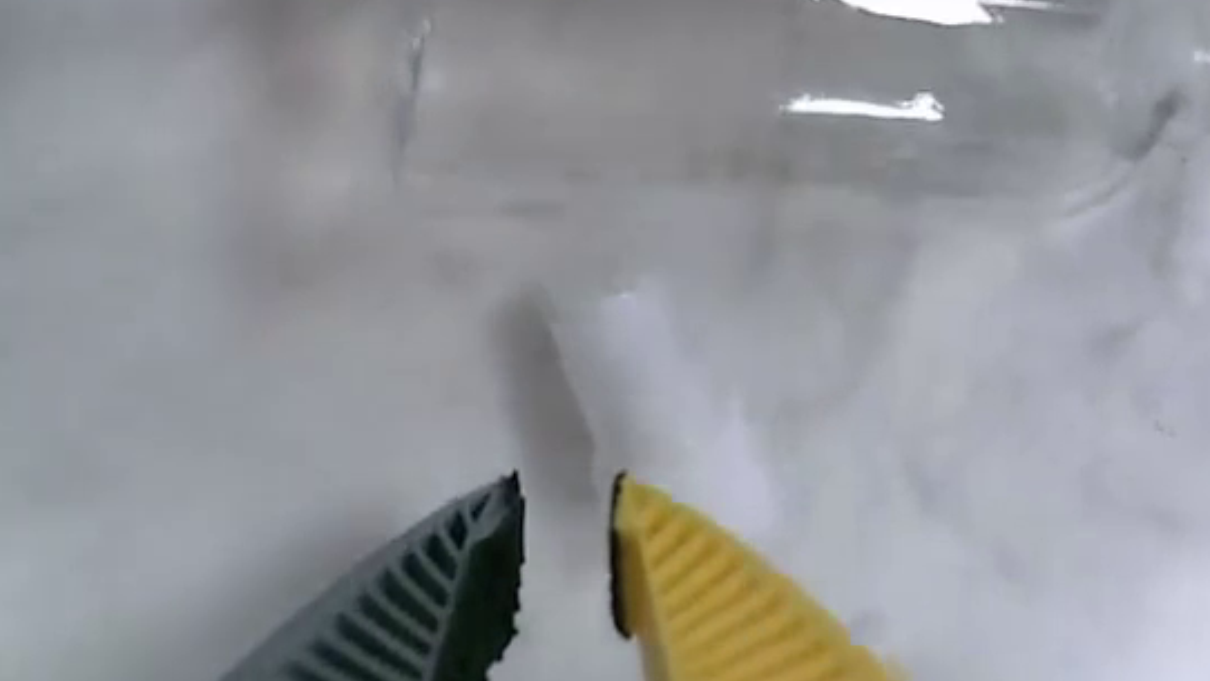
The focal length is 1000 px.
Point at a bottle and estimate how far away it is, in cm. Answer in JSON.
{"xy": [648, 18], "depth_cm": 15.0}
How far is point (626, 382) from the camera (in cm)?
16.2
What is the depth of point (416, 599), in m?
0.100
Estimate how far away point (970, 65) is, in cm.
15.8
